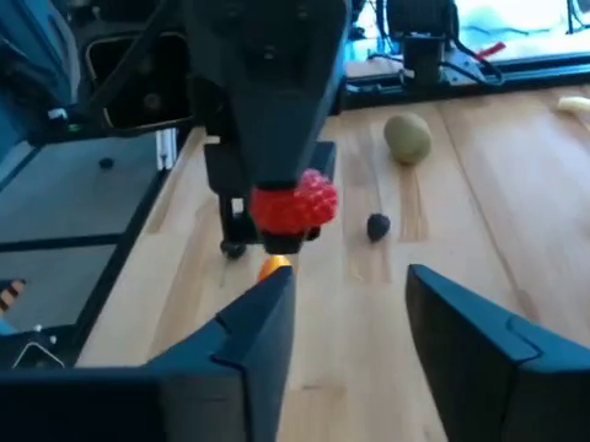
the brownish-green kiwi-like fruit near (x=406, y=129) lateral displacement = right by 8.8 centimeters
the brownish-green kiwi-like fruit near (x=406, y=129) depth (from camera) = 46.6 centimeters
